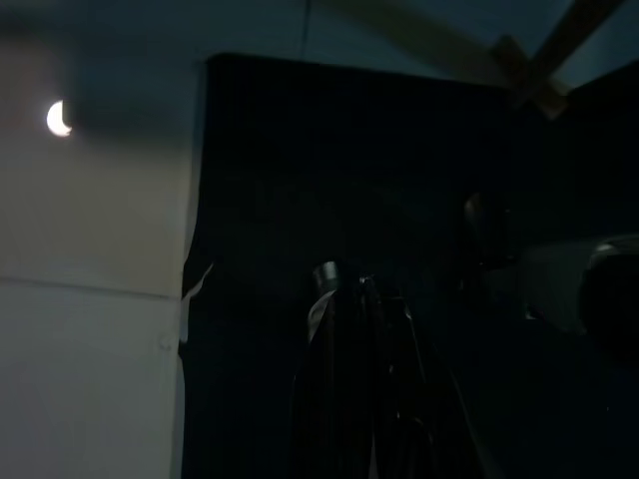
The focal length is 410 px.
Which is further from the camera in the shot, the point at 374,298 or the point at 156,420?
the point at 156,420

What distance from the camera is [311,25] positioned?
638mm

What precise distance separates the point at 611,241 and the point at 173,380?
58.0 cm

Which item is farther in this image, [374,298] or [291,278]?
[291,278]

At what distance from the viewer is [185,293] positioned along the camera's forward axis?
2.006ft

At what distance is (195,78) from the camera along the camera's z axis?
24.49 inches

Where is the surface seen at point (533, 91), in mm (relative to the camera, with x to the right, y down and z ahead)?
(294, -211, 595)

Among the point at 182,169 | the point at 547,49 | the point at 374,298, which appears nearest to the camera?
the point at 374,298

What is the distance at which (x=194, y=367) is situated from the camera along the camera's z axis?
600mm

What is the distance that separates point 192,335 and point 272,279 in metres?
0.150

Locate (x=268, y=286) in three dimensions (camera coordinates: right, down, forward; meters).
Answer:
(-0.098, 0.079, 0.612)

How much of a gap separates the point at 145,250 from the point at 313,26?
43.8 cm

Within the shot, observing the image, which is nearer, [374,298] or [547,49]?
[374,298]

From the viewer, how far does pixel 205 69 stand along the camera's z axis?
2.043ft

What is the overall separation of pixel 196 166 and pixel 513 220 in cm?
50.1

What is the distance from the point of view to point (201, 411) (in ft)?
1.945

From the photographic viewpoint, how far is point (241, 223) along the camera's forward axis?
609 mm

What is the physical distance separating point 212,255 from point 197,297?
0.068 m

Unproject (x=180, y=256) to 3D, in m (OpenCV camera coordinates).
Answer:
(-0.234, 0.034, 0.616)

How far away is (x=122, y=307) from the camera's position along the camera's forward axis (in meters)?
0.609

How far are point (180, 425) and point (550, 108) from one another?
0.754 meters

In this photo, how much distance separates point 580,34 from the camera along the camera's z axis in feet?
1.535

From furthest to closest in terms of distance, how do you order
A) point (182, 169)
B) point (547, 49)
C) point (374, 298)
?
point (182, 169) > point (547, 49) > point (374, 298)
